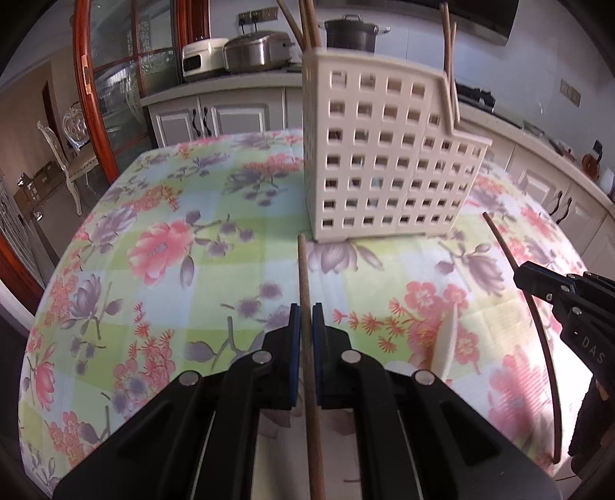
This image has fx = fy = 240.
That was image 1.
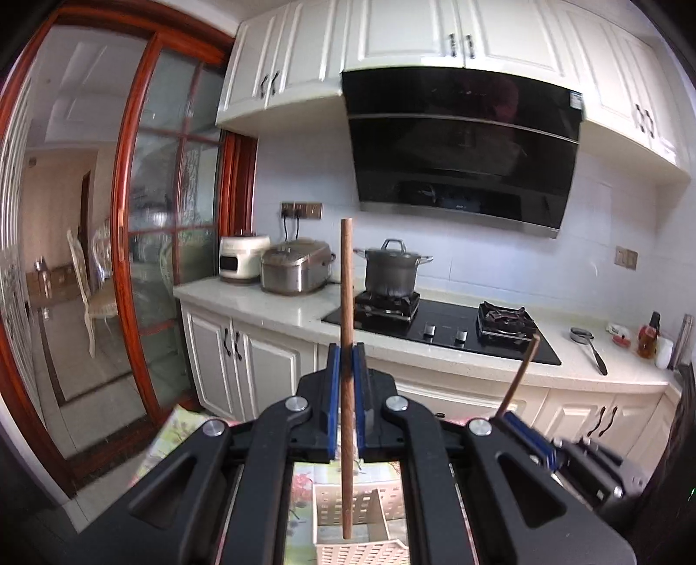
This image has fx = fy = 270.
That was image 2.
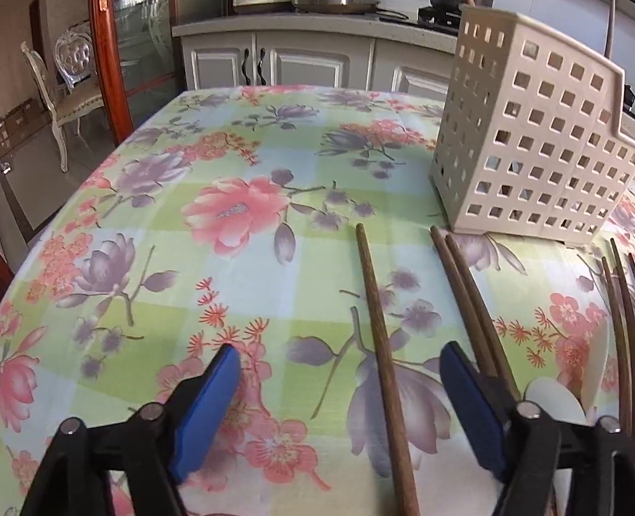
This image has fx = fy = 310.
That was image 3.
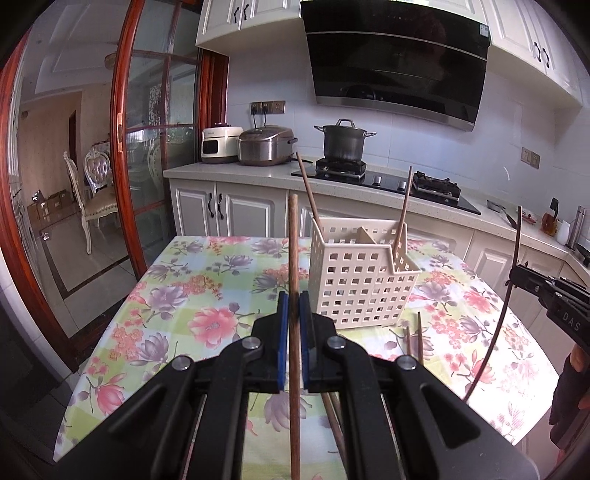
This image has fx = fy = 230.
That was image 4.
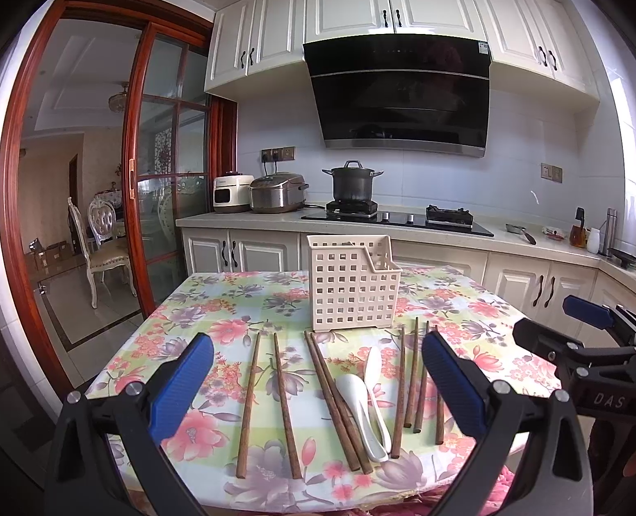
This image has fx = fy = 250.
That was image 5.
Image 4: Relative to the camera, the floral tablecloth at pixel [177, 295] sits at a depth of 36.5 centimetres.
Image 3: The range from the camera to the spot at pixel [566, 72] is 10.5 centimetres.
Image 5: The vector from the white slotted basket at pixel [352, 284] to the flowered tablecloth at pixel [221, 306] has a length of 28.5 centimetres.
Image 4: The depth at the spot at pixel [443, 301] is 37.9 centimetres.
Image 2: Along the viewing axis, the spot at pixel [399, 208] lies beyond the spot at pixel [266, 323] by 30.9 centimetres.
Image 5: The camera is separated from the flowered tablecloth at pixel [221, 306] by 49.8 centimetres.
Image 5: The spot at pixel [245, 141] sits 166.4 centimetres from the camera.
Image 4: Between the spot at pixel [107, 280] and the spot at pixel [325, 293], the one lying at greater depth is the spot at pixel [107, 280].
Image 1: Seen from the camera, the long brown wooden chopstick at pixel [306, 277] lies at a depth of 14.9 centimetres.
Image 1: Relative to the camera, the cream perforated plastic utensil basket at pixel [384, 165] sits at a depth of 15.2 centimetres.
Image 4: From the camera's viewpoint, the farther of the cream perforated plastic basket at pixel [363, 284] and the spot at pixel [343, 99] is the spot at pixel [343, 99].
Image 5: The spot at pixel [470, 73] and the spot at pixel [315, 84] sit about 79.5 centimetres from each other.
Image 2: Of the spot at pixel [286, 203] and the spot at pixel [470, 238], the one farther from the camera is the spot at pixel [286, 203].
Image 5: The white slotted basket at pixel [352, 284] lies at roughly 39.1 centimetres from the camera.
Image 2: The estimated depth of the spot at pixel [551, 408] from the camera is 57.8 centimetres.
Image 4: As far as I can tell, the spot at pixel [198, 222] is 117.6 centimetres from the camera.
